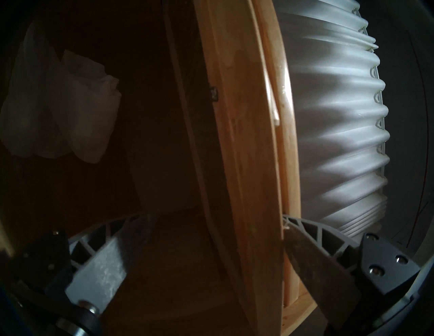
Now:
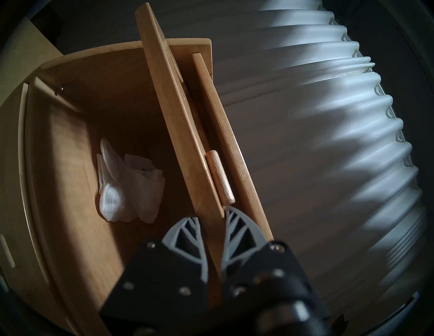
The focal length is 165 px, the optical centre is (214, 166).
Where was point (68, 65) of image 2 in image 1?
out of view
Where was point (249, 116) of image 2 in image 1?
hidden
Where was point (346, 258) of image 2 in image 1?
hidden
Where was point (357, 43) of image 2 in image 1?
[366, 22]
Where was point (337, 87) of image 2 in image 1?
[336, 53]
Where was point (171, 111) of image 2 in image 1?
moved
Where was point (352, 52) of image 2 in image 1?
[359, 27]
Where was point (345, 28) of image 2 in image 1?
[358, 4]
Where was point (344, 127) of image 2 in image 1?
[333, 96]
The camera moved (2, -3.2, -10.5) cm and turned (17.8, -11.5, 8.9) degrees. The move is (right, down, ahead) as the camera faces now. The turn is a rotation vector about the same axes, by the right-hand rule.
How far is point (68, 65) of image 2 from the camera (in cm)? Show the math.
Match in image 1: out of view, so can't triangulate
Depth ≈ 15.5 cm
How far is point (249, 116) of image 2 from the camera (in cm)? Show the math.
Match in image 1: hidden, so can't triangulate
Depth ≈ 107.2 cm
